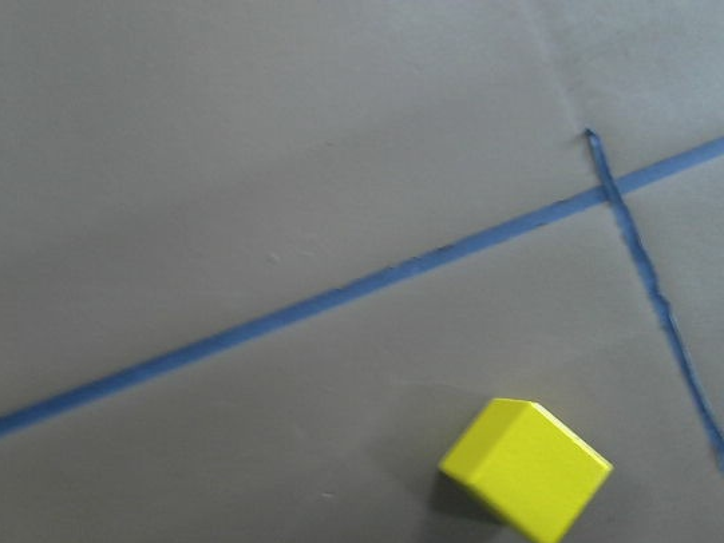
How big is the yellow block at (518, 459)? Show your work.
True span ≈ 6.6 cm
Edges: (473, 423), (581, 510)
Apparent span = √((581 − 473)² + (510 − 423)²) = 139 px
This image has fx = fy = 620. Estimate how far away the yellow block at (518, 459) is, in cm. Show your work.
Depth = focal length × true span ÷ apparent span = 620 × 6.6 ÷ 139 = 29.4 cm
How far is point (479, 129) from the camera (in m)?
0.352
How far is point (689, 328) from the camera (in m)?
0.350
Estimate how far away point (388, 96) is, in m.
0.350
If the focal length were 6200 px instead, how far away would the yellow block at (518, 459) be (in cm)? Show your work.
Depth = focal length × true span ÷ apparent span = 6200 × 6.6 ÷ 139 = 294.4 cm
